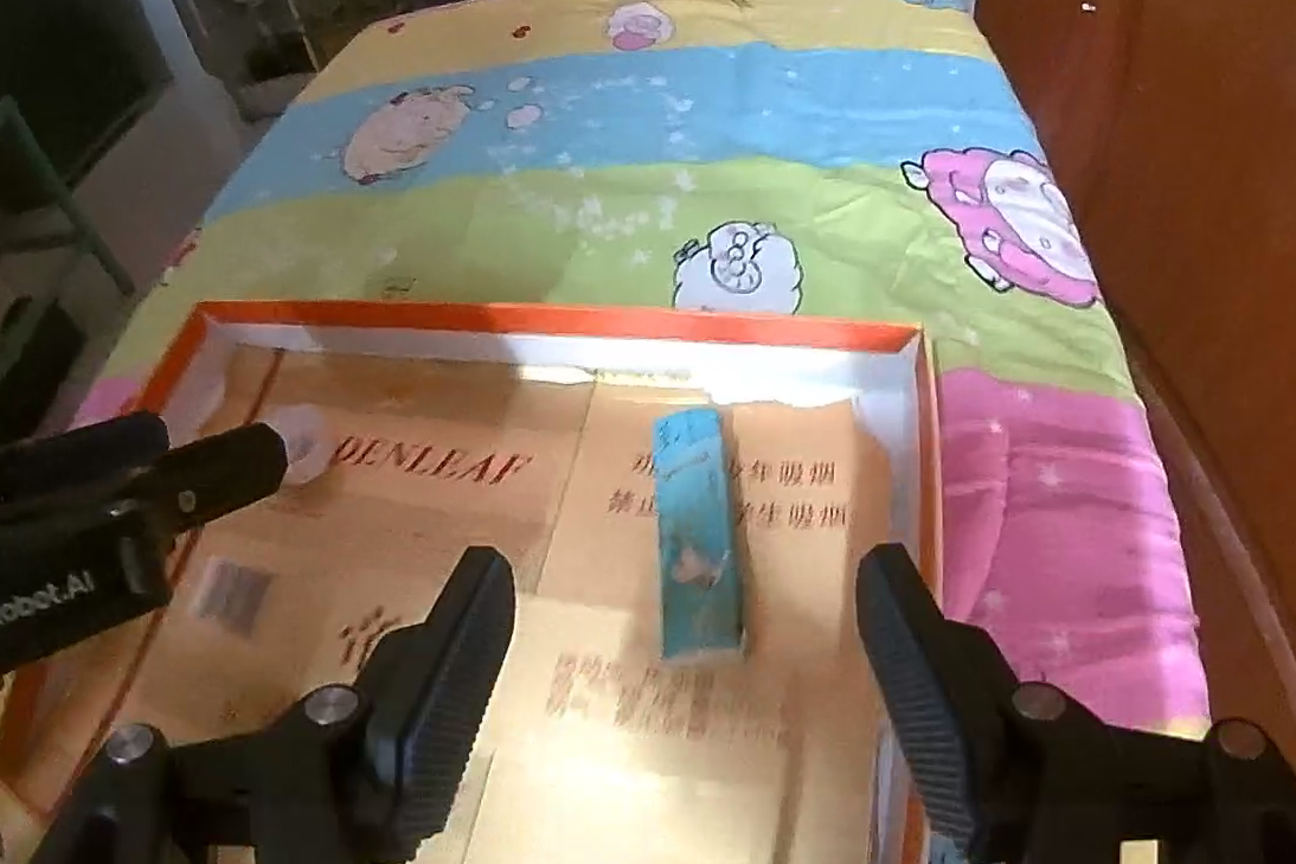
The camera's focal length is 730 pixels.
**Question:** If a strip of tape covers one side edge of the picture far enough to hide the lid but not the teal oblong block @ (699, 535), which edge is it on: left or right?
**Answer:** left

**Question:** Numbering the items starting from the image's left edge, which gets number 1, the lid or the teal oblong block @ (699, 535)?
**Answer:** the lid

